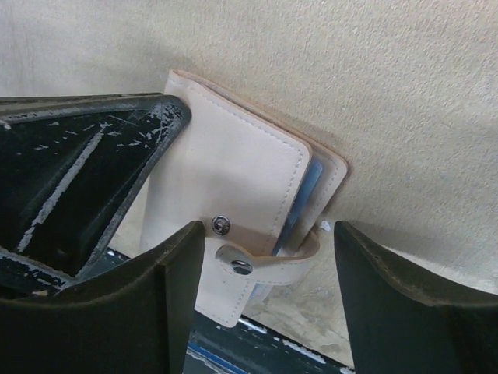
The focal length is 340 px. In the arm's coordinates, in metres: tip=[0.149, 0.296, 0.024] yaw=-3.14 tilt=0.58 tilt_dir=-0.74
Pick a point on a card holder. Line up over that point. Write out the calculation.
Card holder: at (226, 179)
Where the gripper would land: (268, 227)
Offset right in the picture ≈ -0.020 m
Offset up in the picture ≈ 0.020 m
Picture right, in the arm's axes = (cos(yaw), sin(yaw)) = (cos(-3.14), sin(-3.14)) = (-1.000, -0.002)
Picture up, in the arm's axes = (-sin(yaw), cos(yaw)) = (0.002, -1.000)
Move = offset right · picture right + offset up · picture up = -0.020 · (-1.000, -0.002) + 0.020 · (0.002, -1.000) = (0.020, -0.020) m
New position = tip + move = (0.149, 0.296) + (0.020, -0.020) = (0.169, 0.276) m
Length of the move = √(0.020² + (-0.020)²) = 0.028 m
Lined up before moving (within 0.02 m)? 0.028 ≥ 0.02, so no
